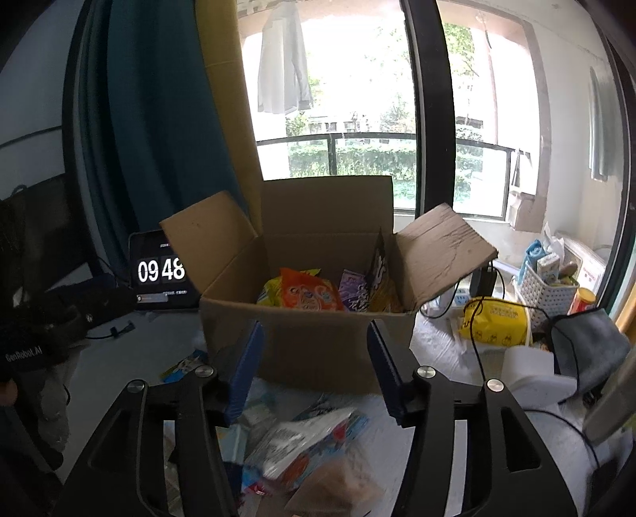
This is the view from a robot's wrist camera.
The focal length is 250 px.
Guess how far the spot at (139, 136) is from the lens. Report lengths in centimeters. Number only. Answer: 37.4
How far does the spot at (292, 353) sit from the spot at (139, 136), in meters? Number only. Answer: 0.518
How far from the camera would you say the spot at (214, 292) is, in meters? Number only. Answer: 0.326
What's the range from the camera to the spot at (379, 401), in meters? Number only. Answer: 0.277
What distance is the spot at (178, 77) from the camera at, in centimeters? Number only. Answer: 30.9
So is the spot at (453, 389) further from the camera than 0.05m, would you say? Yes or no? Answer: yes
